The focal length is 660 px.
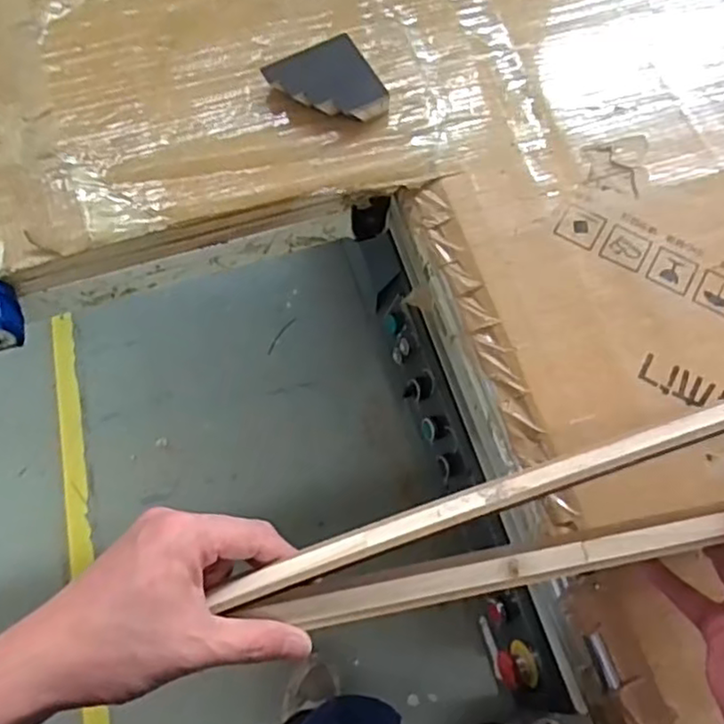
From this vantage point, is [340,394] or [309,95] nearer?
[309,95]

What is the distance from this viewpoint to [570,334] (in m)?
0.541

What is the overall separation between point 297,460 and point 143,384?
1.260 ft

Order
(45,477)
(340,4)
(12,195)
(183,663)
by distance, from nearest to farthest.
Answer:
1. (183,663)
2. (12,195)
3. (340,4)
4. (45,477)

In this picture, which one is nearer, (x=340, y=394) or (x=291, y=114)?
(x=291, y=114)

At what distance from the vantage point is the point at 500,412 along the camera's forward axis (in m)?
0.530

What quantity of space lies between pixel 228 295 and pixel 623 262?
109.3cm

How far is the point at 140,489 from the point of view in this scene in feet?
4.634

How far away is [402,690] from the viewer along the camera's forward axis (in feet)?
4.132

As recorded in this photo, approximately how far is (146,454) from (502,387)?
1086mm

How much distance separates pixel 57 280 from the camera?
60.4 centimetres

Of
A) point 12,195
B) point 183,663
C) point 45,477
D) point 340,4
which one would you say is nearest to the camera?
point 183,663

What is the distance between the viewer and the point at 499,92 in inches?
24.54

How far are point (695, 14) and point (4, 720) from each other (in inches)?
31.49

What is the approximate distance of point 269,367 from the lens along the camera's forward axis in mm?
1508

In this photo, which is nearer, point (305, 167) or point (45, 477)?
point (305, 167)

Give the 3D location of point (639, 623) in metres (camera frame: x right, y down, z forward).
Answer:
(0.193, 0.182, 0.461)

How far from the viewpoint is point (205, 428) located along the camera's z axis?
1469mm

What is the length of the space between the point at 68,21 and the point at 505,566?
0.645m

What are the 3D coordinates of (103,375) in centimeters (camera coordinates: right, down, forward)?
(-58.2, 3.1, 149.5)

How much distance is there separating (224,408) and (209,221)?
934 mm

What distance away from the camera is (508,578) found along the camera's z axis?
368 mm

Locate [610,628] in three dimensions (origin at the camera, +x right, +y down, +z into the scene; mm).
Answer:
(175, 188, 468)
